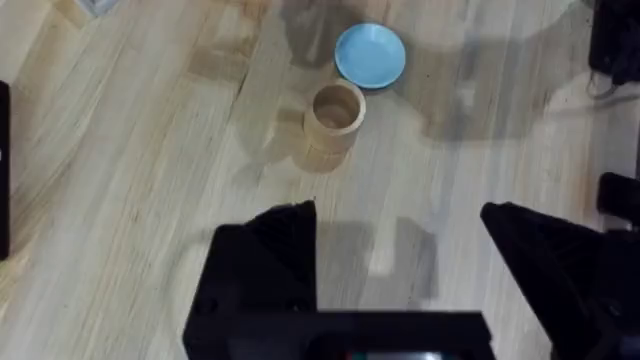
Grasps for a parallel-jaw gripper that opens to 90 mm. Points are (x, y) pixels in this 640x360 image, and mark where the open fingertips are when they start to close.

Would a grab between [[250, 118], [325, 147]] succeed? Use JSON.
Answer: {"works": false, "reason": "finger_hits_object"}

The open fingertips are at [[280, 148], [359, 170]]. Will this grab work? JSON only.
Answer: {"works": false, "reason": "misses"}

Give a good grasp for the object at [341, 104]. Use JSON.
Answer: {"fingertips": [[296, 108], [369, 128]]}

